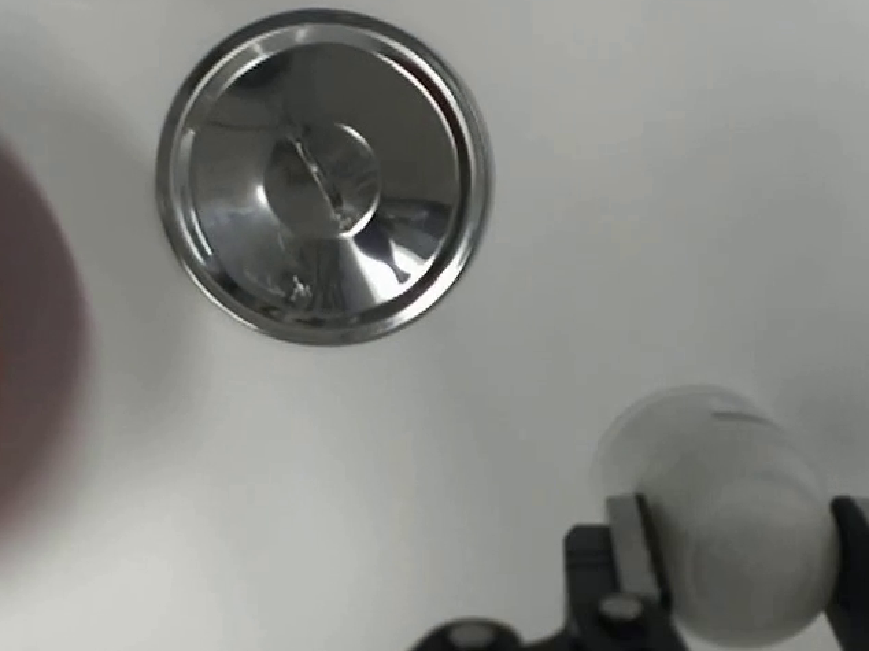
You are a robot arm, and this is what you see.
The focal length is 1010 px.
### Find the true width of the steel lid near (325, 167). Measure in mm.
99 millimeters

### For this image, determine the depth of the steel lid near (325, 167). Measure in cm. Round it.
30 centimeters

